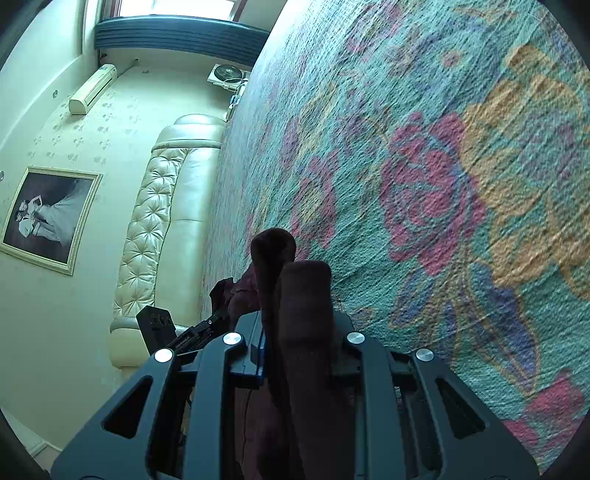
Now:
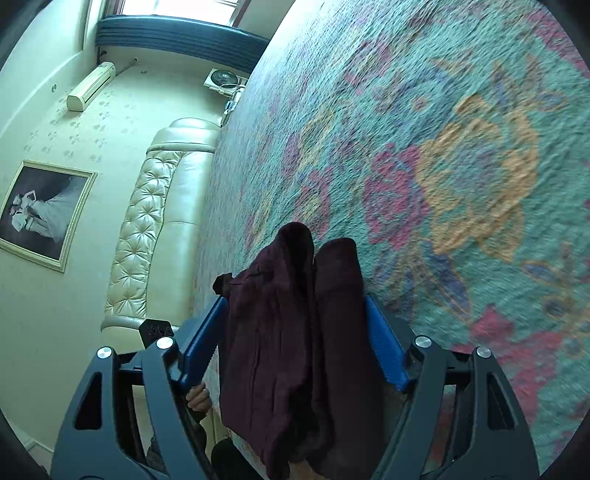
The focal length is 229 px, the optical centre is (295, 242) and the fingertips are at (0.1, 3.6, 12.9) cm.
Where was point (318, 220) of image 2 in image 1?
[321, 222]
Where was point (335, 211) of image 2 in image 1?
[341, 210]
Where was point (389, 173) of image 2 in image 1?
[417, 155]
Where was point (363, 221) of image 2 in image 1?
[380, 226]
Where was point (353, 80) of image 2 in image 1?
[358, 47]
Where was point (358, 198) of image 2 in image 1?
[373, 193]
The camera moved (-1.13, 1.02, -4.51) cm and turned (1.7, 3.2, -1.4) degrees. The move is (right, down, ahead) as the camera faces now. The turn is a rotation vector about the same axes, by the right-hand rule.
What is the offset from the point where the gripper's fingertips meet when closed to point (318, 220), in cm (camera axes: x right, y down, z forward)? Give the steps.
Same point in image 1: (321, 222)
Lens distortion: small
With the camera's turn undone = (321, 222) rotated by (-1.7, -3.2, 1.4) degrees = (308, 229)
Disparity in x = 308 - 318 = -10 px
Pixels from centre = 308 - 295 = 13 px
Depth = (focal length * move right - pixels from centre * move ahead) / disparity = (229 * (-1.13) - 13 * (-4.51)) / (-10) = (-258.77 - (-58.63)) / (-10) = -200.14 / (-10) = 20.0 cm
Right of the camera = (x - centre x) * depth / focal length = (318 - 295) * 20.0 / 229 = 2.0 cm
Down from the camera = (y - centre y) * depth / focal length = (220 - 242) * 20.0 / 229 = -1.9 cm
From the fingertips = (right, down, depth) - fingertips = (2.0, -1.9, 20.0) - (0.1, 3.6, 12.9) = (1.9, -5.5, 7.1) cm
Would closing now pinch that exact spot? no
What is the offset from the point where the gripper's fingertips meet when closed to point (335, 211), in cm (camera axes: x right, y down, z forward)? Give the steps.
Same point in image 1: (341, 210)
Lens distortion: small
With the camera's turn undone = (341, 210) rotated by (-1.7, -3.2, 1.4) degrees = (328, 218)
Disparity in x = 328 - 335 = -7 px, too small to triangulate
Depth by eye: about 17.5 cm
Right of the camera = (x - centre x) * depth / focal length = (335 - 295) * 17.5 / 229 = 3.1 cm
Down from the camera = (y - centre y) * depth / focal length = (211 - 242) * 17.5 / 229 = -2.4 cm
From the fingertips = (right, down, depth) - fingertips = (3.1, -2.4, 17.5) - (0.1, 3.6, 12.9) = (3.0, -6.0, 4.6) cm
Would closing now pinch that exact spot? no
